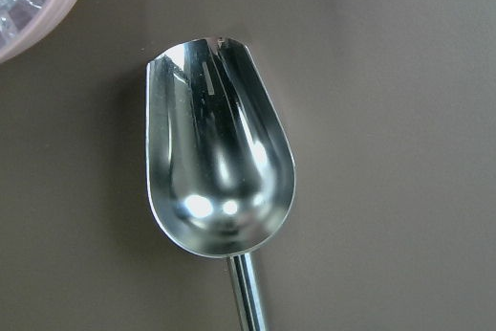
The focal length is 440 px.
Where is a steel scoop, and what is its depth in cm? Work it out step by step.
Location: (221, 165)
Edges: (147, 184), (293, 184)
Span in the image = 293 - 147 = 146 px
Physical span ≈ 9.8 cm
Distance = focal length * physical span / span in the image = 440 * 9.8 / 146 = 29.5 cm
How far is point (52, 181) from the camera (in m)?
0.326
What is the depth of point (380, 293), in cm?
34.8
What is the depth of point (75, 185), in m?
0.327
